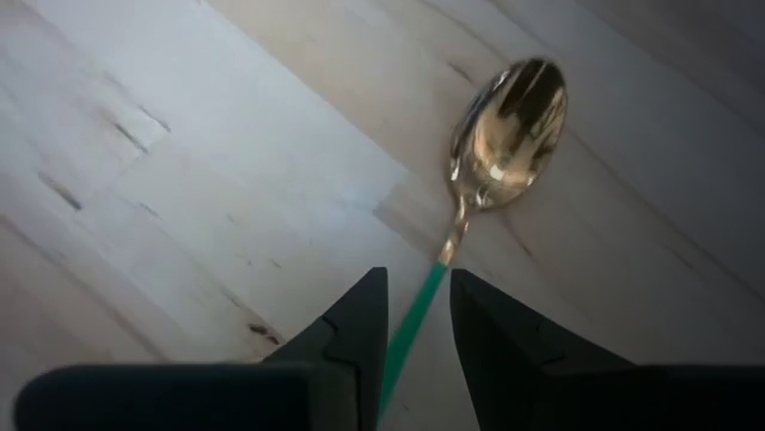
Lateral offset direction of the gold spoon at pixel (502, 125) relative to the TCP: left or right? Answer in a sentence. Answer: I'd say right.
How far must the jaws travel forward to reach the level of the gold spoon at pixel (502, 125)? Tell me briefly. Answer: About 0.038 metres.
